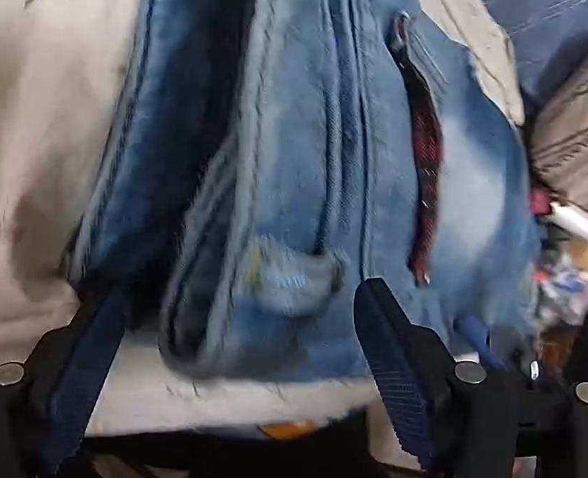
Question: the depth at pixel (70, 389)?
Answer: around 7.4 centimeters

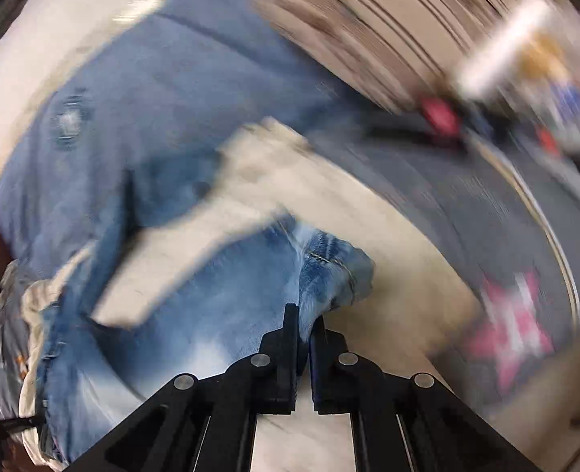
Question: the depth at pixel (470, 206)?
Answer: around 18.2 centimeters

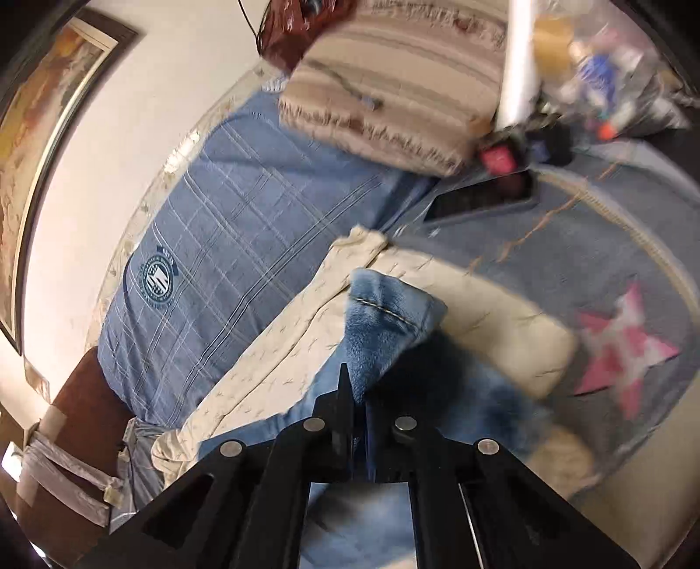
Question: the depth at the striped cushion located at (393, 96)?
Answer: around 28.8 centimeters

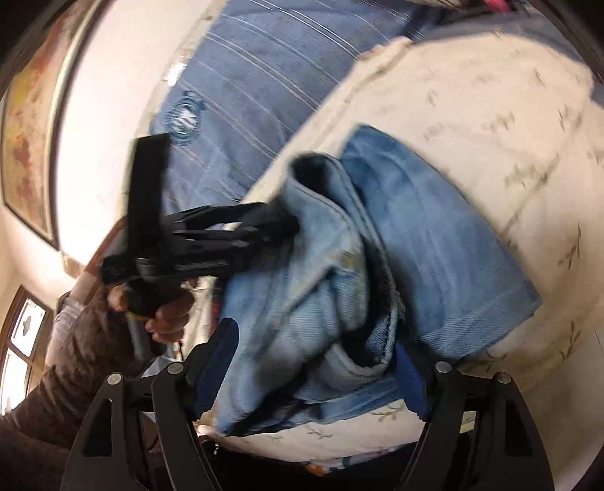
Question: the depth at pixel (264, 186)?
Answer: around 45.4 centimeters

